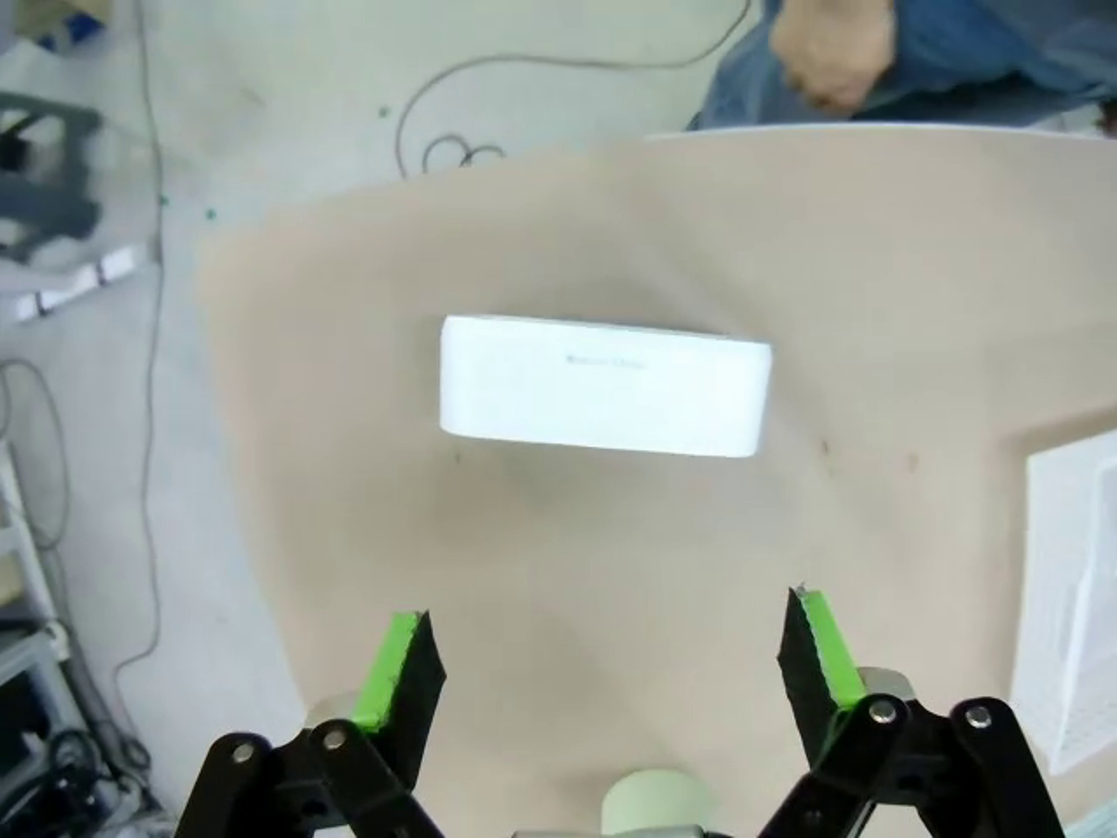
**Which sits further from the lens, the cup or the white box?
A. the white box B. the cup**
B. the cup

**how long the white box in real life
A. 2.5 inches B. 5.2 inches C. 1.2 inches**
B. 5.2 inches

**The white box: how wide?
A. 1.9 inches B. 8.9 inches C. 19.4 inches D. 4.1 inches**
A. 1.9 inches

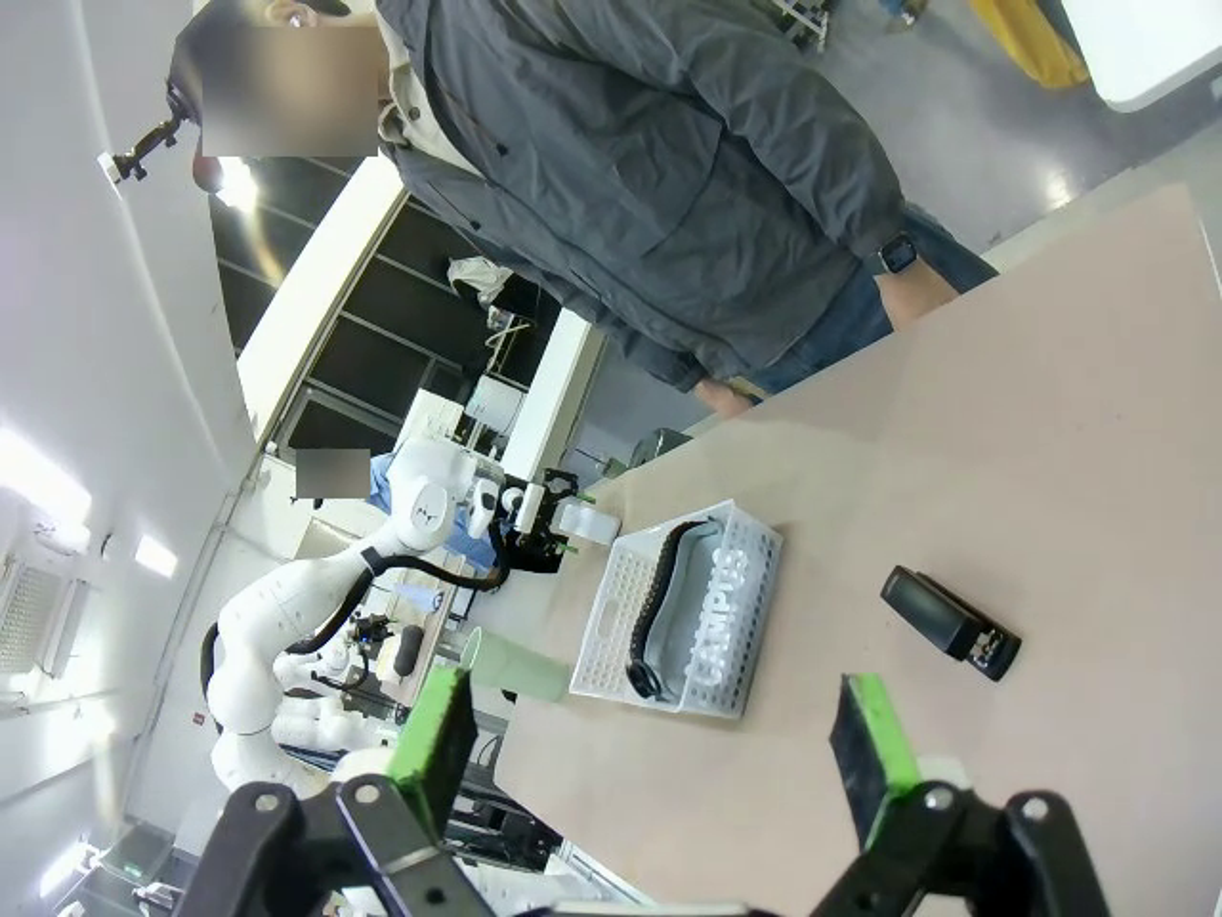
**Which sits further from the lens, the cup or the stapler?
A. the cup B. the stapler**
A. the cup

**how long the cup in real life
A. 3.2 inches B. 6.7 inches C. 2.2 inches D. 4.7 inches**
B. 6.7 inches

